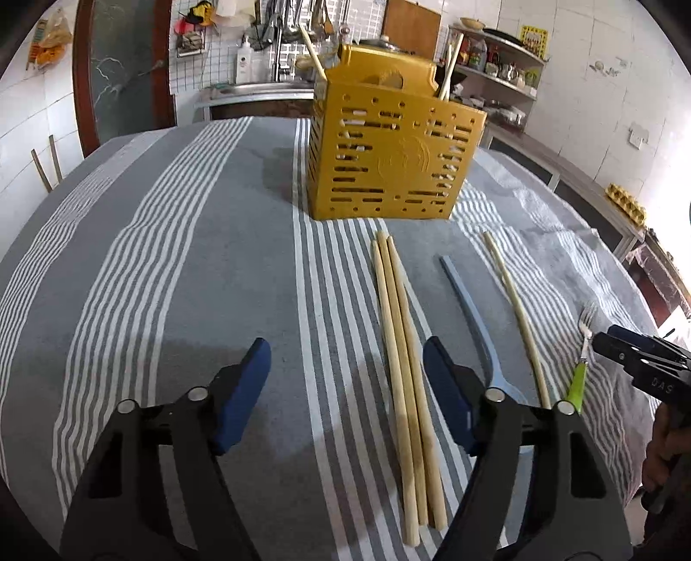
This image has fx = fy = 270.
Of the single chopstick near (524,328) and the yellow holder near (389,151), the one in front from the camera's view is the single chopstick.
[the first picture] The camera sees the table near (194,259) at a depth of 19 cm.
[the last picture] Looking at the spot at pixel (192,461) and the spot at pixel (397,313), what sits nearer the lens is the spot at pixel (192,461).
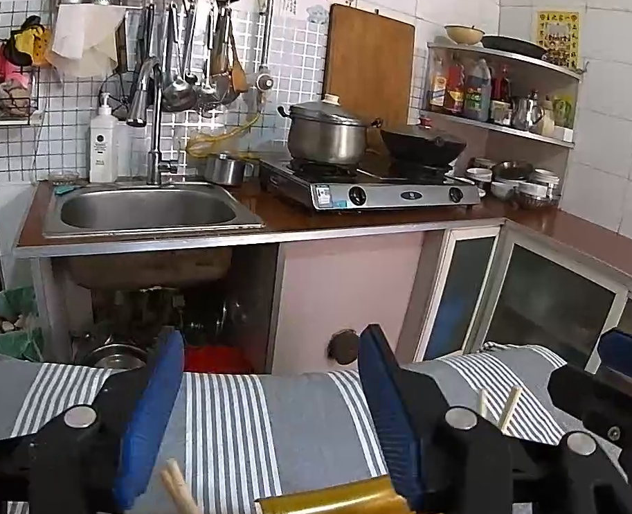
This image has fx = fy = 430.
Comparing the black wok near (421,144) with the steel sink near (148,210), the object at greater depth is the black wok.
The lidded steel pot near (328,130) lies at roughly 119 cm from the camera.
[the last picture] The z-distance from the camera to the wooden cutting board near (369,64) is 159 cm.
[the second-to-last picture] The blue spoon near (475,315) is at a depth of 18 cm.
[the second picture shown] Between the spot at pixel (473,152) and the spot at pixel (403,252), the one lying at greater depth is the spot at pixel (473,152).
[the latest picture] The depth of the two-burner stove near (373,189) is 121 cm.
